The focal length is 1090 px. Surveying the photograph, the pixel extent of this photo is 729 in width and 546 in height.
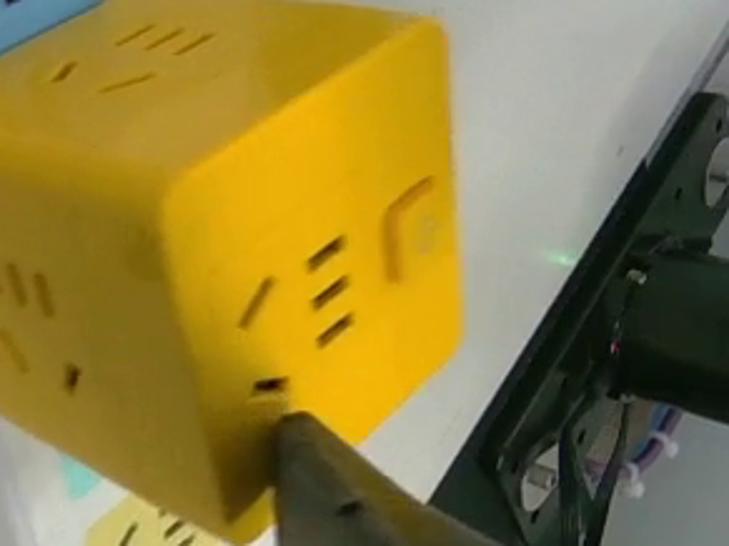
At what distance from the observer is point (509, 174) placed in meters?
0.38

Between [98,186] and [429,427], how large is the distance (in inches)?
10.54

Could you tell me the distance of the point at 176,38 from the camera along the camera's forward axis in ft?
0.53

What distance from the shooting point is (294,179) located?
0.14 m

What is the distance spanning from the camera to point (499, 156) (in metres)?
0.37

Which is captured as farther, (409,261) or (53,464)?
(53,464)

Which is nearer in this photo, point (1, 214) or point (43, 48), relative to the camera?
point (1, 214)

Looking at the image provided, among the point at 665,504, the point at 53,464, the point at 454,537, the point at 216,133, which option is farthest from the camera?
the point at 665,504

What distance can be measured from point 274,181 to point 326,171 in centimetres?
1.0

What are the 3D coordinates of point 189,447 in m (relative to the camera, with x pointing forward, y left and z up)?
(0.142, 0.023, -0.023)

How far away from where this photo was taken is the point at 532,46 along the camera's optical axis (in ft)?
1.22

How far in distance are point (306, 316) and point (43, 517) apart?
0.08 metres

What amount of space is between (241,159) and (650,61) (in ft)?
1.14

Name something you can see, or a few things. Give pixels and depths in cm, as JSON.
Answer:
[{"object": "yellow cube adapter", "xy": [174, 246], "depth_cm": 12.5}]

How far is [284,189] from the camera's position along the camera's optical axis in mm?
137

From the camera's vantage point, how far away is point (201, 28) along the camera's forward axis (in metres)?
0.16

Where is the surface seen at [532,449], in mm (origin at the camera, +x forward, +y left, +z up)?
(438, -61, -68)

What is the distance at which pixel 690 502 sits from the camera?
652mm
